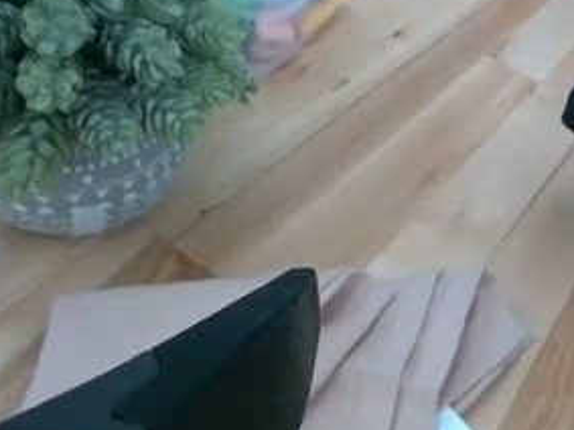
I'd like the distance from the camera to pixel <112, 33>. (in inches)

9.5 in or so.

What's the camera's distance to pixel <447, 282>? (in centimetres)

The camera is 28.2 cm from pixel <447, 282>.

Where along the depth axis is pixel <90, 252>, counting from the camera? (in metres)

The camera is 0.311 m from pixel <90, 252>.

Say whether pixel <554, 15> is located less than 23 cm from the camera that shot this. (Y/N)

N

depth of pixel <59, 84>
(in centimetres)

Pixel <59, 84> sits about 22.7 cm away.

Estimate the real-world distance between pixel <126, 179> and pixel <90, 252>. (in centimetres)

Estimated: 4.4 cm.

